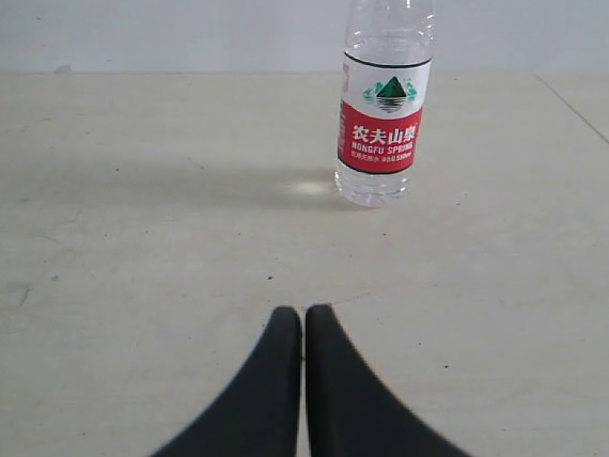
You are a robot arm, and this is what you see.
Which of the two, pixel x=219, y=314 or pixel x=281, y=80, is further from the camera? Answer in a sentence.
When pixel x=219, y=314 and pixel x=281, y=80 are compared by camera distance, the farther is pixel x=281, y=80.
Depth of pixel x=365, y=90 from the viewer? Answer in a sentence.
The range from the camera to pixel x=365, y=90 is 37.1 cm.
Could you estimate how far pixel x=248, y=90 is from the camera? Answer in a sentence.
The camera depth at pixel x=248, y=90 is 61.6 cm.
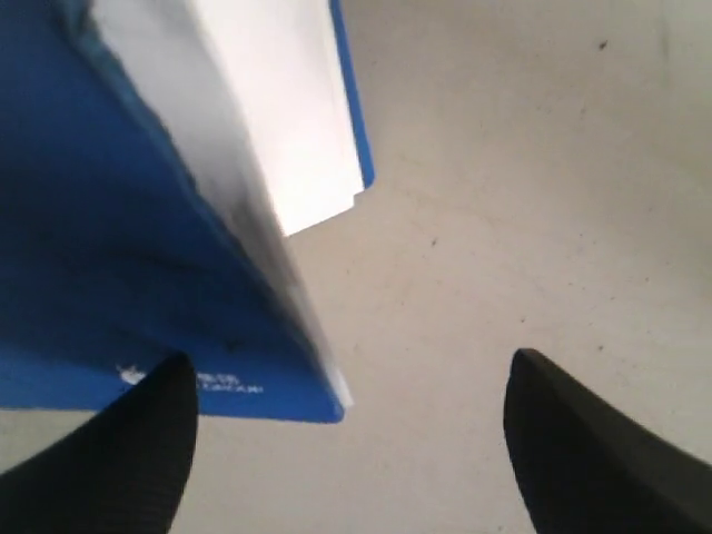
Which of the two, pixel x=492, y=359 or pixel x=595, y=409, is further from the camera? Answer in a sentence.
When pixel x=492, y=359 and pixel x=595, y=409 are compared by camera distance, the farther is pixel x=492, y=359.
Depth of pixel x=92, y=478 from the viewer? Answer in a sentence.
The range from the camera to pixel x=92, y=478 is 7.3 cm.
Could you estimate how far pixel x=574, y=369 is from the camera? Answer in a sentence.
The camera depth at pixel x=574, y=369 is 19.5 cm.
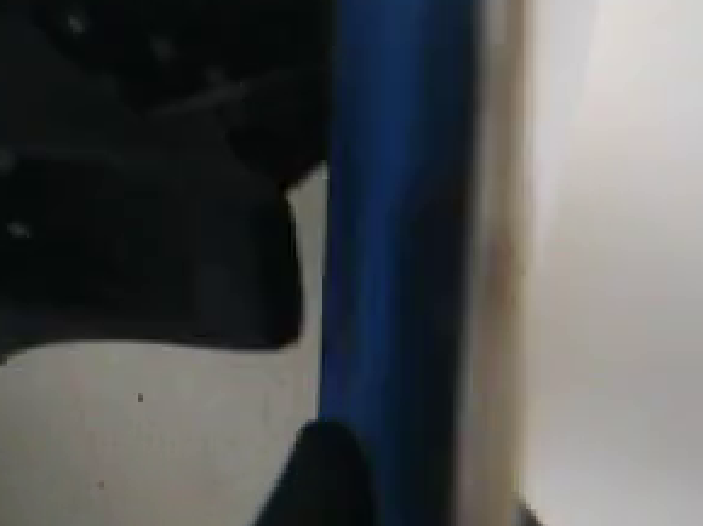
Which of the two, pixel x=107, y=246 or pixel x=631, y=454, is further from the camera? Answer in a sentence.
When pixel x=107, y=246 and pixel x=631, y=454 are compared by camera distance, the farther is pixel x=631, y=454.
Depth of pixel x=529, y=219 from the viewer? Answer in a sentence.
The range from the camera to pixel x=529, y=219 is 28.4 cm.
Could you estimate how far pixel x=631, y=56 is from the camera? Answer in a sentence.
The camera depth at pixel x=631, y=56 is 25.8 cm.
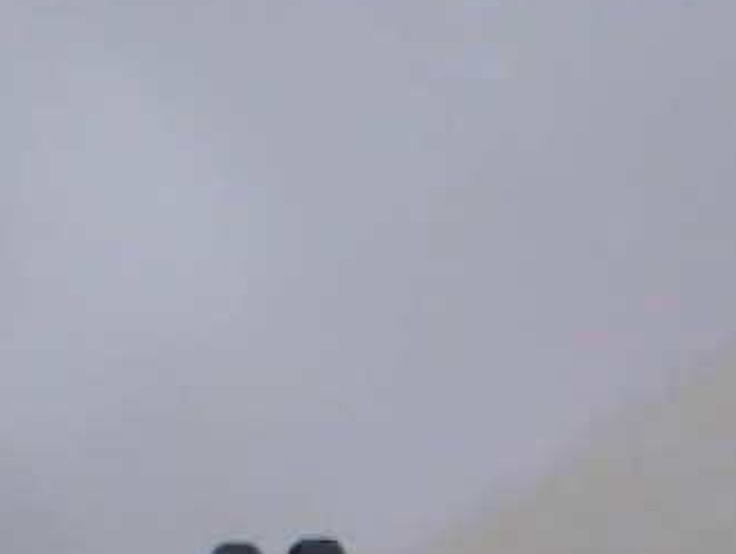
Which of the two, pixel x=622, y=161 or pixel x=7, y=226, is further from the camera? Answer in a sentence.
When pixel x=622, y=161 and pixel x=7, y=226 are compared by camera distance, the farther is pixel x=622, y=161.
Depth of pixel x=658, y=480 from the viewer? Answer in a sentence.
The range from the camera to pixel x=658, y=480 is 61.4 cm.
Could you estimate how far pixel x=318, y=167 is from the camera? Answer in a sentence.
The camera depth at pixel x=318, y=167 is 65.5 cm.
